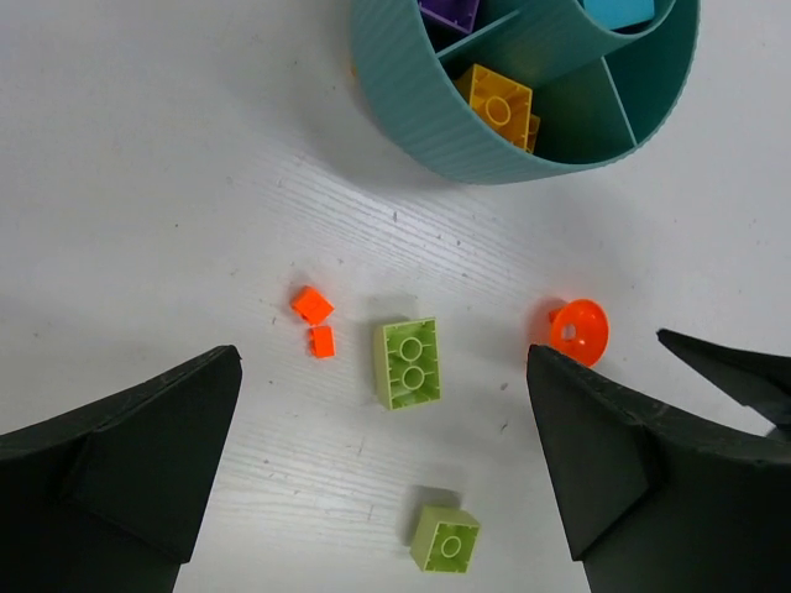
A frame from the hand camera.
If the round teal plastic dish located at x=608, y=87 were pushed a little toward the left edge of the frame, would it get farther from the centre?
no
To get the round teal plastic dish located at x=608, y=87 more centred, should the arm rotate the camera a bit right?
yes
